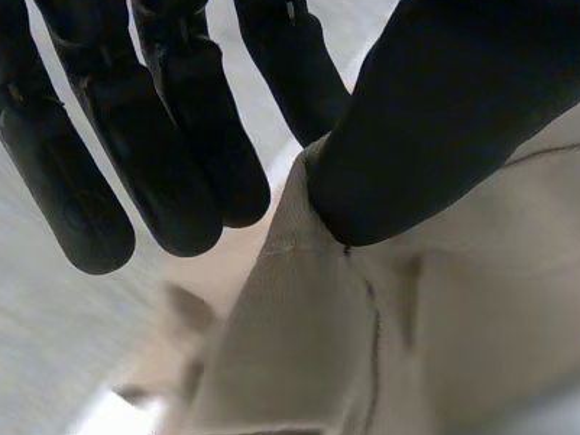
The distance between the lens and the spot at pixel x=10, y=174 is fifty-nine centimetres.
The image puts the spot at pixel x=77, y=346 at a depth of fifty-nine centimetres.
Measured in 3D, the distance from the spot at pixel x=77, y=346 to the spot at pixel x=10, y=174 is twenty centimetres.
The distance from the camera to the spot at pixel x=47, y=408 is fifty-six centimetres.
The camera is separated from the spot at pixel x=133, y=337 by sixty-two centimetres.
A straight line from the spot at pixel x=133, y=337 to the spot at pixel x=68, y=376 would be eight centimetres long.
